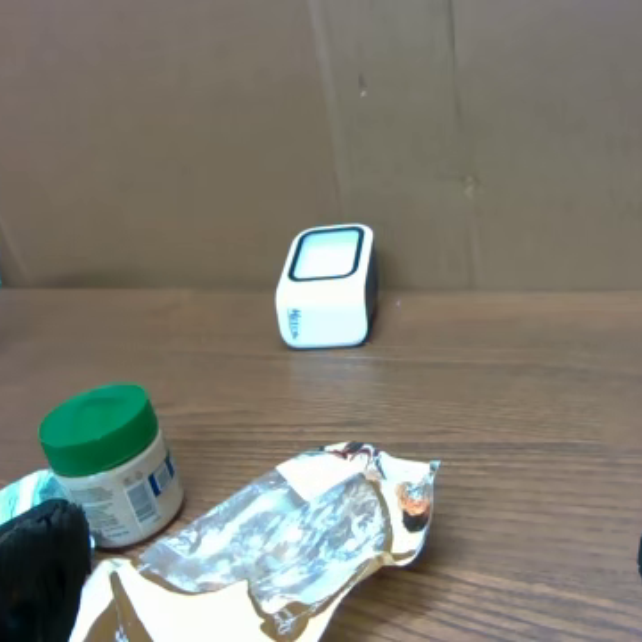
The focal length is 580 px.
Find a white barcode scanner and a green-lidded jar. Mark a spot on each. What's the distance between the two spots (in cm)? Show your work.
White barcode scanner: pixel (327, 286), depth ≈ 55.1 cm
Green-lidded jar: pixel (100, 436), depth ≈ 32.8 cm
Gap across the image ≈ 15.0 cm
Depth gap = 55.1 − 32.8 = 22.3 cm
Distance = √(gap across the image² + depth gap²) = √(15.0² + 22.3²) = 26.9 cm
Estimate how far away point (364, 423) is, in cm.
44.5
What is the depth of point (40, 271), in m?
0.942
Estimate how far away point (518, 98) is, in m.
0.543
